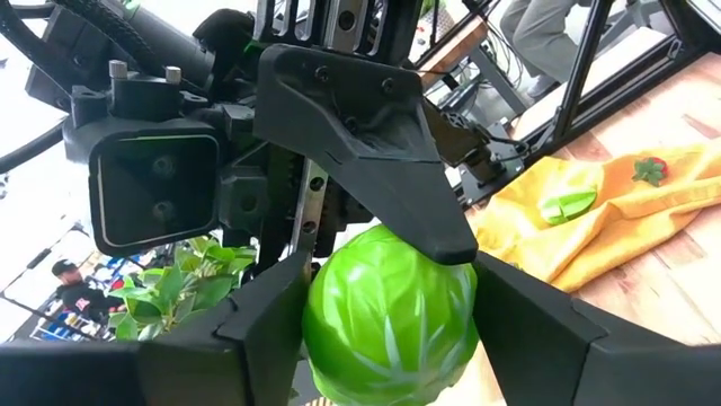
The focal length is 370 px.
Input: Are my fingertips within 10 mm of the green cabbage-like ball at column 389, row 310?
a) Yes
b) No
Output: b)
